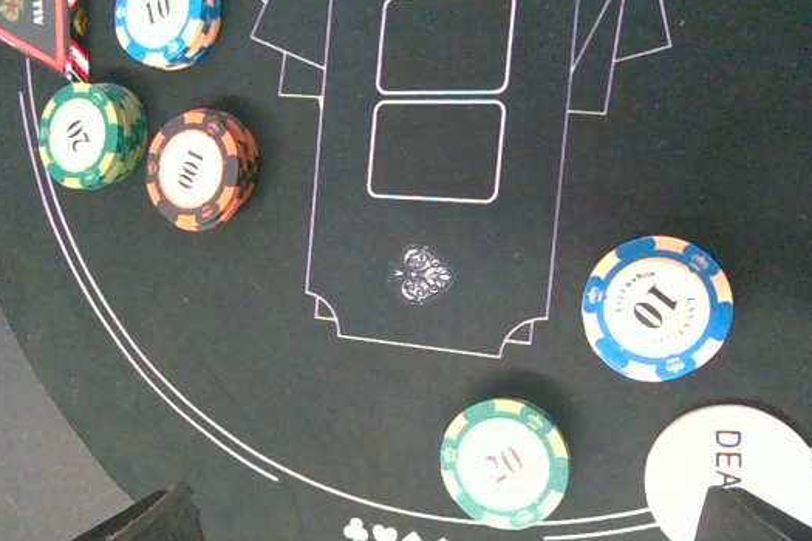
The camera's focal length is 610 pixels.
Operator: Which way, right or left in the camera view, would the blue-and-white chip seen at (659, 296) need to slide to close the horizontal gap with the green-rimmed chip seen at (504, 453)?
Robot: Left
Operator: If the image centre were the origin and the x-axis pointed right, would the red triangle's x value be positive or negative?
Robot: Negative
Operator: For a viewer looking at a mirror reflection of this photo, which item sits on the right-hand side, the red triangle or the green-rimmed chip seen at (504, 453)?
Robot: The red triangle
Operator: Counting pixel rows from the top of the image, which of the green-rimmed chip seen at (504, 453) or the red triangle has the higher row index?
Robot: The green-rimmed chip
